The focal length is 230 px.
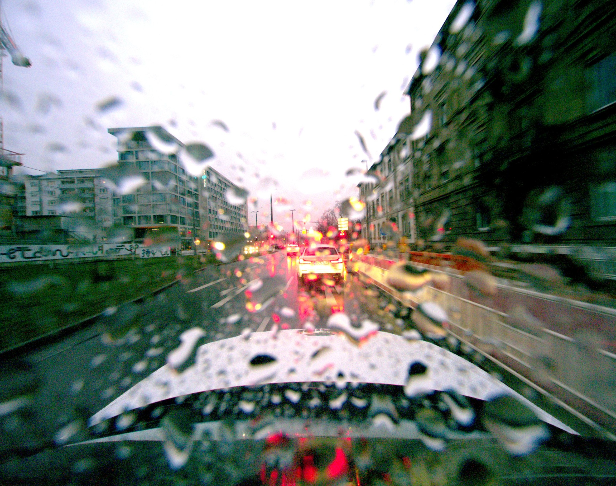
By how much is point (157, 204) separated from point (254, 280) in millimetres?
70858

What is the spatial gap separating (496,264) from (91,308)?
28.4ft

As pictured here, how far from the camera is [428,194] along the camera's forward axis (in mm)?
18764

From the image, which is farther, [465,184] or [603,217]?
[465,184]

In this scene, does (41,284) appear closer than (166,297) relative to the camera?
No

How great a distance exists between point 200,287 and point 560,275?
9.40 m

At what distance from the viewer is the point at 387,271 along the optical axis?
6.25m

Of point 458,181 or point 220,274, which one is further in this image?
point 458,181

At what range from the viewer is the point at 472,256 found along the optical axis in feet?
16.1

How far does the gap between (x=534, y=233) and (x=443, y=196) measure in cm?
645

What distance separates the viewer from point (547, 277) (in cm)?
437

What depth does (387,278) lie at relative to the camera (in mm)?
6034

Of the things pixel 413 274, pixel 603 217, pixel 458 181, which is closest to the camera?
pixel 413 274

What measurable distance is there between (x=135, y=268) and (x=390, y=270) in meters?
21.1

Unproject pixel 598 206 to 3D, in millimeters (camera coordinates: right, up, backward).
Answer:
(9855, 1201, -7934)

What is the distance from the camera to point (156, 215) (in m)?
65.9

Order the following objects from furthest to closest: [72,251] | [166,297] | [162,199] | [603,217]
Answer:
[162,199]
[72,251]
[603,217]
[166,297]

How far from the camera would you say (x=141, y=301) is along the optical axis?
6414 millimetres

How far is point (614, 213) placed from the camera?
7.61 m

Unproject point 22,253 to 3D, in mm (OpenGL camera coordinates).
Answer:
(-37102, -1451, -29493)

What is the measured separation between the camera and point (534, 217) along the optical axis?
1055 cm

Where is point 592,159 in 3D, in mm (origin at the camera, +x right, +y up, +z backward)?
(9335, 2704, -7680)

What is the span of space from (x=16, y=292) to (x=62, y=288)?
171 cm
